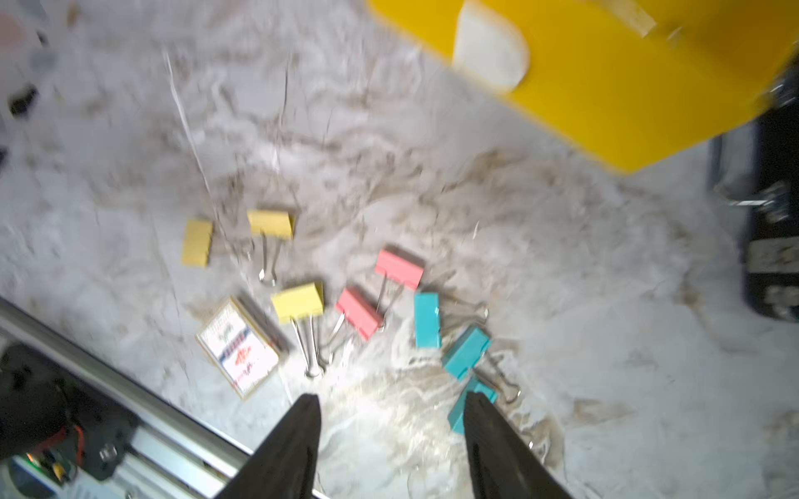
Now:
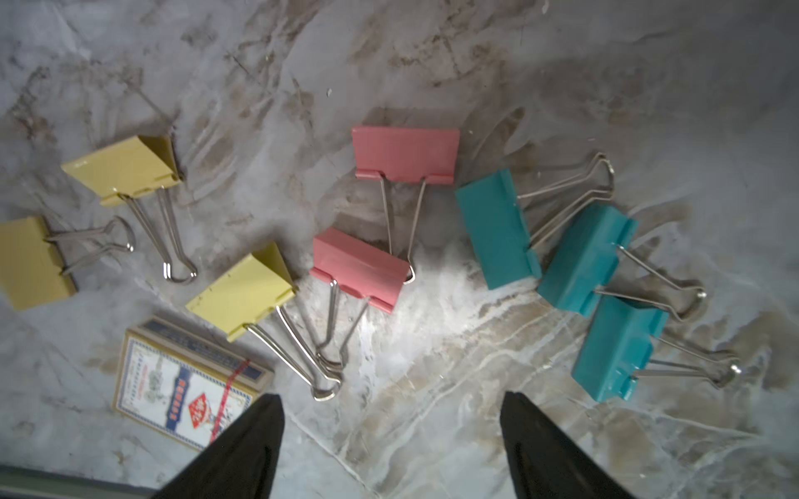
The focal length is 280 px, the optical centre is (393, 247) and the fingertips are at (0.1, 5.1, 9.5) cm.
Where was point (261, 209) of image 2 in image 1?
[323, 265]
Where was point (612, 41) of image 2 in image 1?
[498, 259]
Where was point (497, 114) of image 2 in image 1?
[444, 268]
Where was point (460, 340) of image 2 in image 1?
[394, 373]
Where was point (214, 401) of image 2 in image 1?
[253, 353]
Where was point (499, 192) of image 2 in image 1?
[434, 304]
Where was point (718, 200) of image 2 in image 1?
[532, 347]
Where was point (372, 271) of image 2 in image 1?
[365, 316]
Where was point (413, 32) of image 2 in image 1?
[419, 221]
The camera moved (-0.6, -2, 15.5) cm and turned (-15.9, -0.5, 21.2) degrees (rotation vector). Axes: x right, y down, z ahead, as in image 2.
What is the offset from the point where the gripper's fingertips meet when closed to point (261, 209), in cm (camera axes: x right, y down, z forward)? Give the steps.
In image 1: (323, 265)
Lens distortion: small
Without the rotation = (323, 265) rotated by (15.9, 0.5, -21.2) degrees = (322, 212)
Parallax in x = 322 - 261 = 61 px
Pixels from centre = 322 - 393 = -71 px
Depth = (focal length * move right - pixels from centre * move ahead) / parallax = (280 * (-0.6) - (-71) * 15.5) / 61 = (-168 - (-1100.5)) / 61 = 932.5 / 61 = 15.3 cm
Right of the camera ~ -7.2 cm
Down from the camera ~ -1.9 cm
Offset = (right, down, depth) - fingertips = (-7.2, -1.9, 15.3) - (0.1, 5.1, 9.5) = (-7.3, -7.0, 5.8) cm
Between the fingers? no
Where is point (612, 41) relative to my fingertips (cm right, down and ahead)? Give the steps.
In image 1: (498, 259)
Lens distortion: small
Without the rotation = (498, 259) rotated by (15.9, 0.5, -21.2) degrees = (488, 140)
Parallax in x = 488 - 612 = -124 px
Pixels from centre = 488 - 393 = 95 px
Depth = (focal length * move right - pixels from centre * move ahead) / parallax = (280 * (-0.6) - 95 * 15.5) / (-124) = (-168 - 1472.5) / (-124) = -1640.5 / (-124) = 13.2 cm
Right of the camera ~ 10.3 cm
Down from the camera ~ -9.1 cm
Offset = (right, down, depth) - fingertips = (10.3, -9.1, 13.2) - (0.1, 5.1, 9.5) = (10.2, -14.2, 3.7) cm
Between the fingers? no
